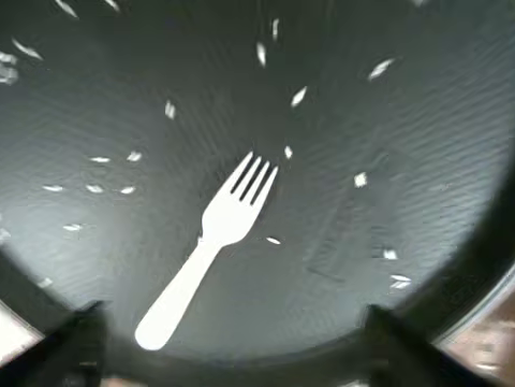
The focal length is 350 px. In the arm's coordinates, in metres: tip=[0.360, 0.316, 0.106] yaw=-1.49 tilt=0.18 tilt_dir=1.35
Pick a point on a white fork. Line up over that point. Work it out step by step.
White fork: at (232, 210)
Spot straight below the gripper: (266, 184)
Error right in the image ≈ -0.019 m
Error up in the image ≈ -0.017 m
Image right, in the arm's axes = (cos(yaw), sin(yaw)) = (cos(-1.49), sin(-1.49)) = (0.081, -0.997)
Image up, in the arm's axes = (-sin(yaw), cos(yaw)) = (0.997, 0.081)
Move = error right × image right + error up × image up = -0.019 × (0.081, -0.997) + (-0.017) × (0.997, 0.081) = (-0.018, 0.018) m
Goal = tip + move = (0.360, 0.316) + (-0.018, 0.018) = (0.342, 0.334) m
Distance to move = √((-0.018)² + 0.018²) = 0.025 m
Lined up before moving (within 0.02 m)? 0.025 ≥ 0.02, so no
